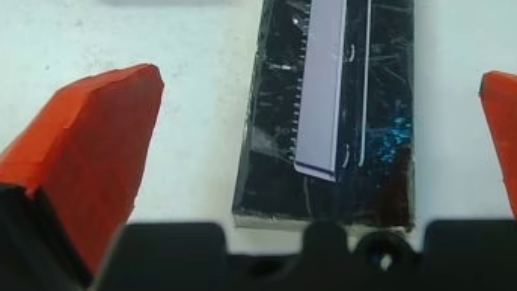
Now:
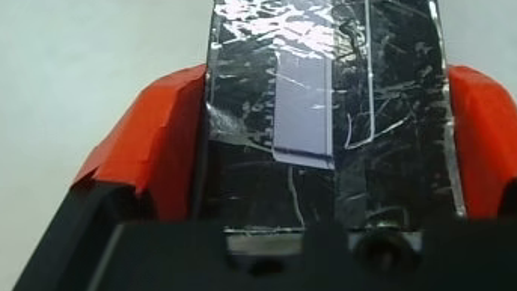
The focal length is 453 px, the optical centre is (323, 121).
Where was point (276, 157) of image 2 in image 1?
moved
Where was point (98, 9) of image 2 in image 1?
out of view
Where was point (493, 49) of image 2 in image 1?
out of view
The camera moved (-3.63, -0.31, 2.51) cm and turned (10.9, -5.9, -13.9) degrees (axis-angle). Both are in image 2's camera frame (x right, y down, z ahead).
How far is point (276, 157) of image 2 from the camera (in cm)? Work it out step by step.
Same point in image 1: it moved, so can't triangulate
Depth by eye ≈ 10.8 cm
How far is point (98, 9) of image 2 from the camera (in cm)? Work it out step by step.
Same point in image 1: out of view, so can't triangulate
Depth by eye ≈ 15.5 cm
